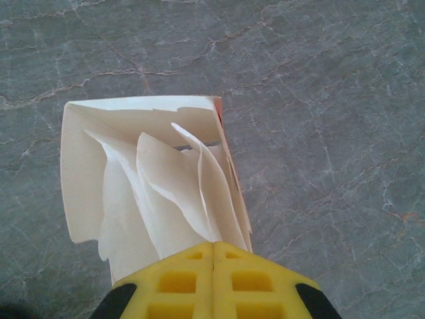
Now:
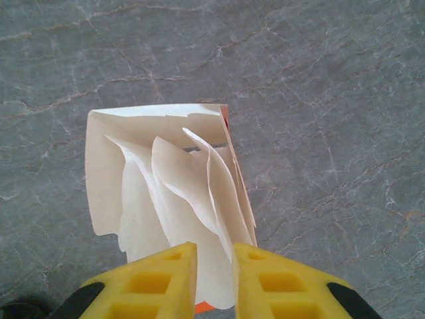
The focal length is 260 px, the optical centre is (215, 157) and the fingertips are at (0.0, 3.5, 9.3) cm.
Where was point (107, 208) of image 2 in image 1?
[85, 212]
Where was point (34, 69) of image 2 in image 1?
[15, 61]
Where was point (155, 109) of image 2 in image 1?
[141, 102]
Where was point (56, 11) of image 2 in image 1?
out of view
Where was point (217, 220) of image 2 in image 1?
[209, 223]
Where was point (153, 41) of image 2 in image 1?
[143, 34]
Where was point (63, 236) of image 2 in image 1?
[45, 239]
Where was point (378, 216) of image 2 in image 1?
[375, 218]
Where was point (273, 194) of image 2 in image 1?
[268, 195]
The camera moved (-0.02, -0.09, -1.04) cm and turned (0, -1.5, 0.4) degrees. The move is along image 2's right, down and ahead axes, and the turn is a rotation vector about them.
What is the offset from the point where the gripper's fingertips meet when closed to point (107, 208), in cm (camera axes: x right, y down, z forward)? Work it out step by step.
In image 1: (85, 212)
Lens distortion: small
Corrected for the turn = (85, 212) rotated by (0, 1.5, -0.4) degrees = (94, 212)
Parallax in x = 94 - 107 = -13 px
Pixels from centre = 94 - 215 = -121 px
Depth = (focal length × move right - pixels from centre × move ahead) / parallax = (260 × (-0.02) - (-121) × (-1.04)) / (-13) = (-5.2 - 125.84) / (-13) = -131.04 / (-13) = 10.1 cm
Right of the camera = (x - centre x) × depth / focal length = (107 - 215) × 10.1 / 260 = -4.2 cm
Down from the camera = (y - centre y) × depth / focal length = (208 - 157) × 10.1 / 260 = 2.0 cm
Offset = (right, down, depth) - fingertips = (-4.2, 2.0, 10.1) - (0.0, 3.5, 9.3) = (-4.2, -1.5, 0.8) cm
If I closed now, would that point be between the fingertips? maybe
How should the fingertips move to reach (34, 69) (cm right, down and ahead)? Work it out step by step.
In image 1: (15, 61)
Lens distortion: small
Corrected for the turn = (15, 61) rotated by (0, 1.5, -0.4) degrees = (25, 64)
Parallax in x = 25 - 34 = -9 px, too small to triangulate
Depth by eye ≈ 22.6 cm
Right of the camera ≈ -15.9 cm
Down from the camera ≈ -7.7 cm
Offset = (right, down, depth) - fingertips = (-15.9, -7.7, 22.6) - (0.0, 3.5, 9.3) = (-15.9, -11.2, 13.3) cm
If I closed now, would that point be between the fingertips? no
